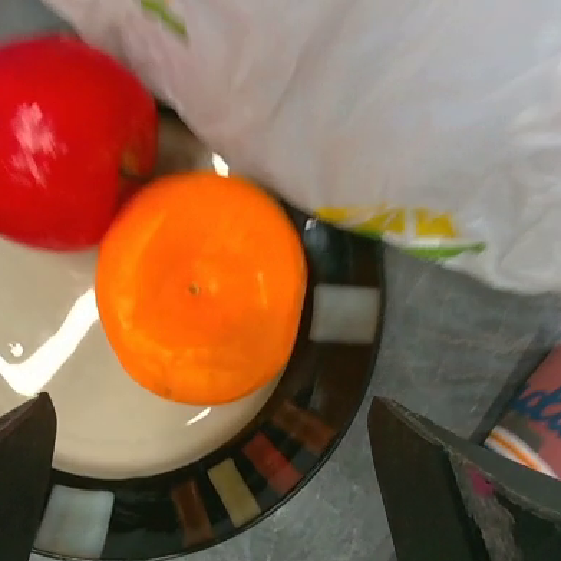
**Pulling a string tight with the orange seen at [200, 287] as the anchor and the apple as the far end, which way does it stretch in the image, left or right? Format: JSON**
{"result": "left"}

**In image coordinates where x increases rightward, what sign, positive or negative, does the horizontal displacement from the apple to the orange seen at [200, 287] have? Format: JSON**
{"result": "positive"}

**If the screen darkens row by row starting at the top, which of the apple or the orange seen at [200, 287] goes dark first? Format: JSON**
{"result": "the apple"}

